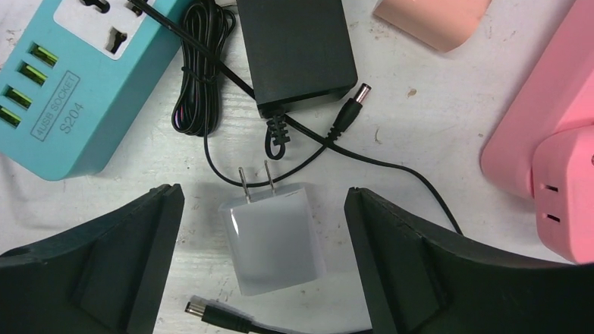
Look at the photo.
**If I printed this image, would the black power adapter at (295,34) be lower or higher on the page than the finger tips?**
Higher.

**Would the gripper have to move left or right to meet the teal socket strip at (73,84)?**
Left.

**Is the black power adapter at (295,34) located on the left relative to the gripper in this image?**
No.

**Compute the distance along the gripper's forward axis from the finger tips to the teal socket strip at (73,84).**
0.031 meters.

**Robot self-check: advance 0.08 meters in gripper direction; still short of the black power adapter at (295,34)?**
No.

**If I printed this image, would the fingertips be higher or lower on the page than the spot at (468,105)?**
Lower.

